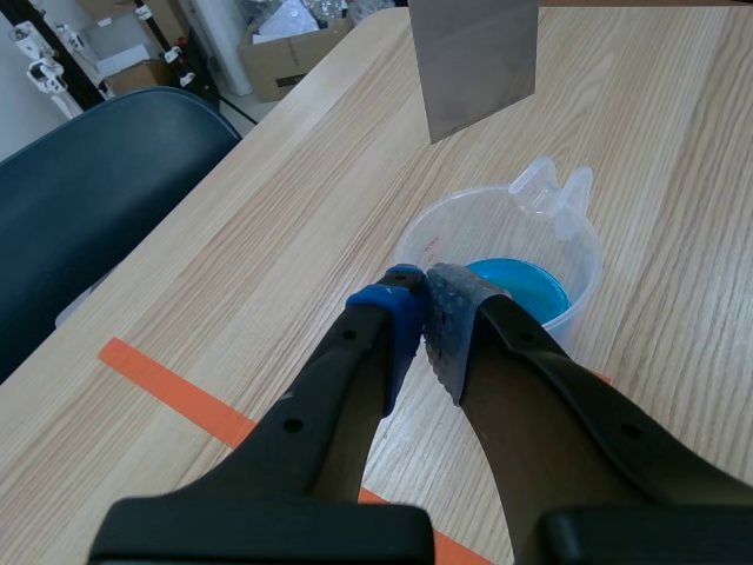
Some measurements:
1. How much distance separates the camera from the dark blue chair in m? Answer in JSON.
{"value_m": 0.460}
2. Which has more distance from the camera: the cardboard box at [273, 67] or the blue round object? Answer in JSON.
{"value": "cardboard box"}
